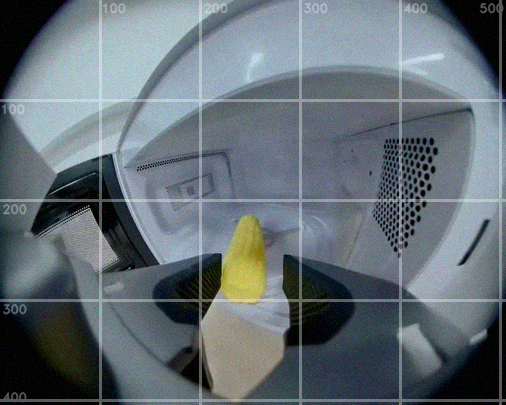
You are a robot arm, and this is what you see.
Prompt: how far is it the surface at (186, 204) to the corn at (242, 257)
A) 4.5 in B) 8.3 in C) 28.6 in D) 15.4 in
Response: B) 8.3 in

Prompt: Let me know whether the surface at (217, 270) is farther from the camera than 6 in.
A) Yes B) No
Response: B) No

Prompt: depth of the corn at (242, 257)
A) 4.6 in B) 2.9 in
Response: A) 4.6 in

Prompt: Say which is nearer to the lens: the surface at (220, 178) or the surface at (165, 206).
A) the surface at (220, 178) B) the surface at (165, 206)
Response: B) the surface at (165, 206)

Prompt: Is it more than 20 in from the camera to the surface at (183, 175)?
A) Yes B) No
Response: B) No

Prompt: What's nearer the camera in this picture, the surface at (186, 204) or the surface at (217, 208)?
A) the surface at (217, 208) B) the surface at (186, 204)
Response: B) the surface at (186, 204)

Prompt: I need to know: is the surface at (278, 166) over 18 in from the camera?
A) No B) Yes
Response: A) No

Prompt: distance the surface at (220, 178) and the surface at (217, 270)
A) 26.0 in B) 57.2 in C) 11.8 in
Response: C) 11.8 in

